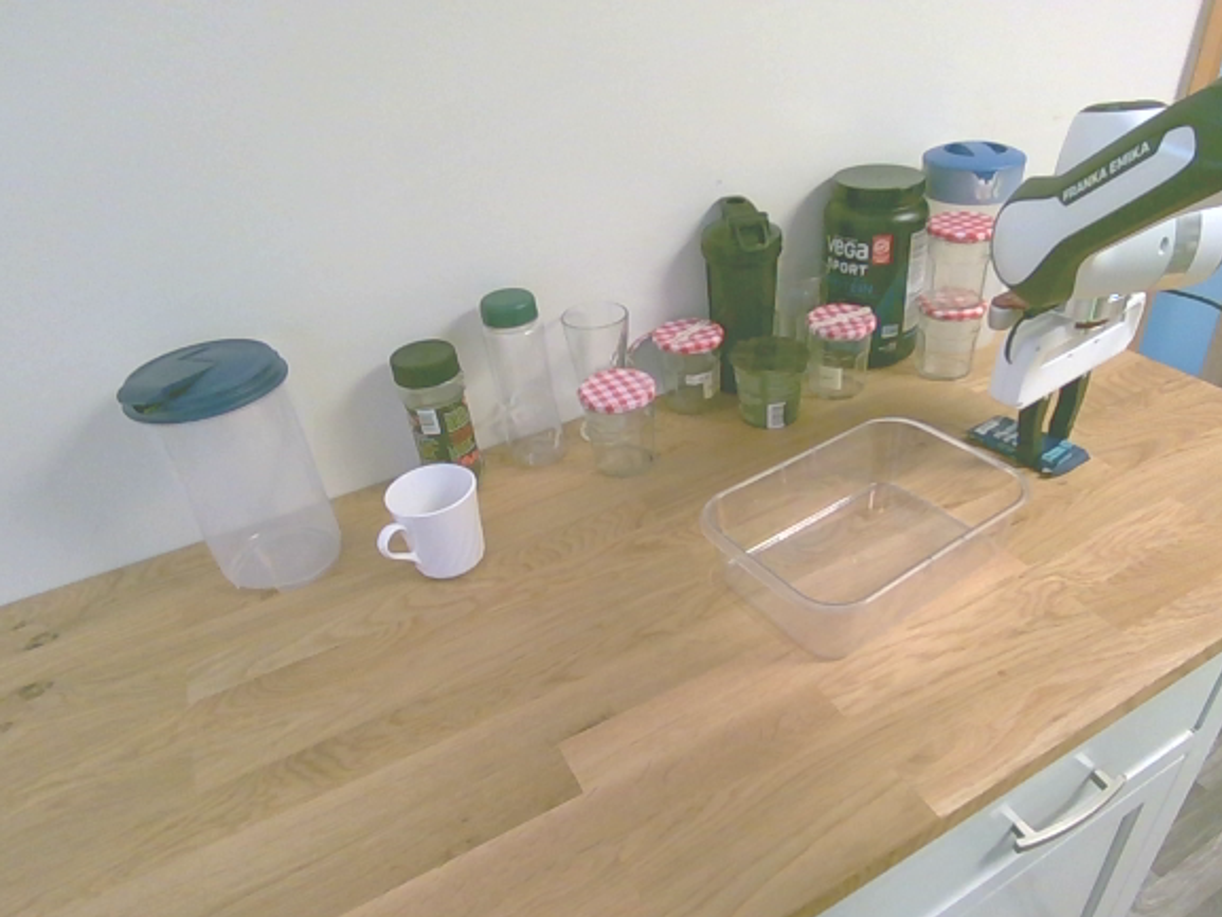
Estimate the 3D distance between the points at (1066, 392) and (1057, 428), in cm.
4.4
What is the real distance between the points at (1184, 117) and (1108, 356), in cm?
38.1
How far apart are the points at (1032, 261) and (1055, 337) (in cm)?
15.5
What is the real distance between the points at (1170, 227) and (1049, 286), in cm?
9.2
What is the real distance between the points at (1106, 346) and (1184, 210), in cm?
32.8
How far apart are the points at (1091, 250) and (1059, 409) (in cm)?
32.5
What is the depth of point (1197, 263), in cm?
63.0
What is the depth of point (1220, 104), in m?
0.47
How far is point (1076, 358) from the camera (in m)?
0.80
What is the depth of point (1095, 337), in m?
0.81
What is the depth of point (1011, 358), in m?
0.76
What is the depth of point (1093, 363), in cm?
82.5
